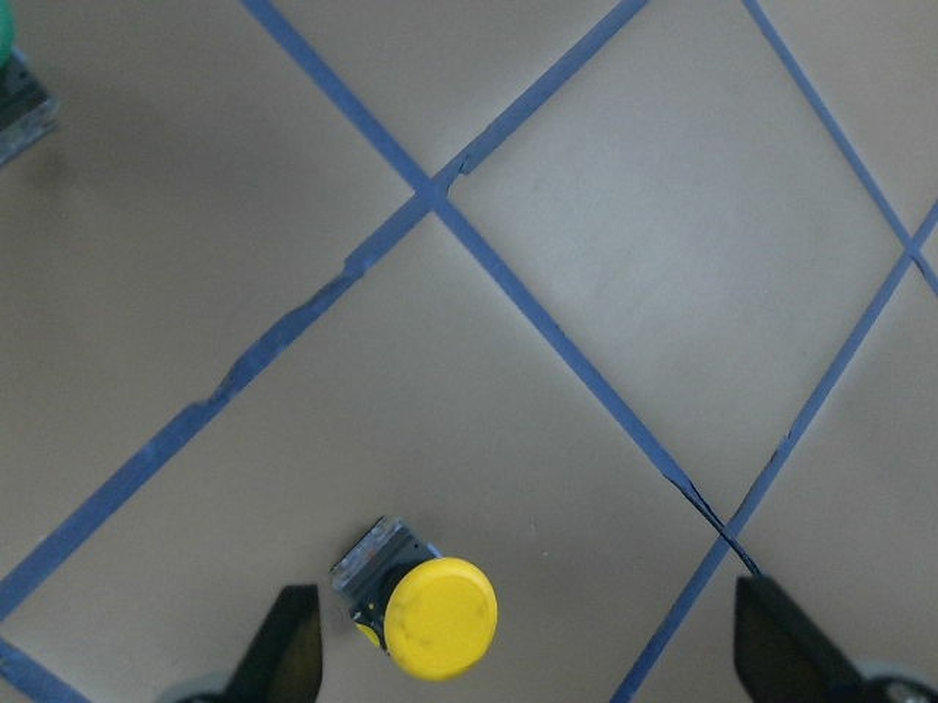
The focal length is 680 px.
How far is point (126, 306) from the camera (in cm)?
25.2
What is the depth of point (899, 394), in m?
0.43
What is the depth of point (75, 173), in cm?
24.6
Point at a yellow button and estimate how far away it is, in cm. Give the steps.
Location: (441, 615)
Endpoints: (386, 619), (496, 619)
Size in pixels = 496 - 386 = 110 px
Physical size ≈ 3.7 cm
Depth = focal length * physical size / size in pixels = 680 * 3.7 / 110 = 22.9 cm
